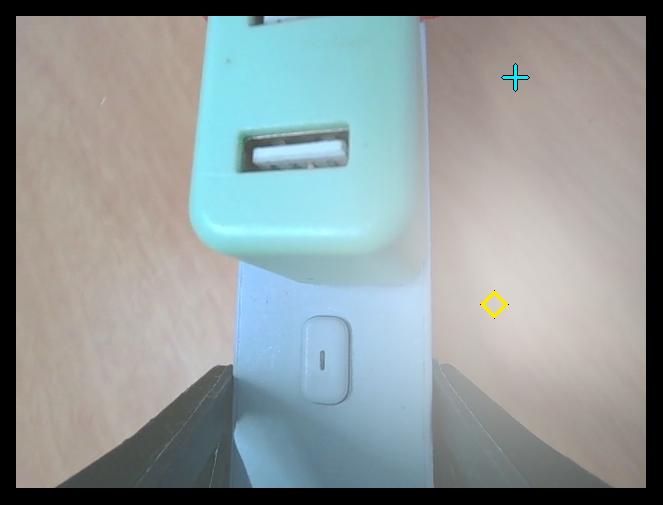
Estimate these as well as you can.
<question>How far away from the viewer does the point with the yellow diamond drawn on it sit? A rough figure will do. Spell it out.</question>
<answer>One hundred three millimetres</answer>
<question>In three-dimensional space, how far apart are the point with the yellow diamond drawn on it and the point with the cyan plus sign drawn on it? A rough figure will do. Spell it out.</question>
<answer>Sixty-six millimetres</answer>
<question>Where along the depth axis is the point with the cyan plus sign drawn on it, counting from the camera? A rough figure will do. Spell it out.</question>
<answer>One hundred eleven millimetres</answer>
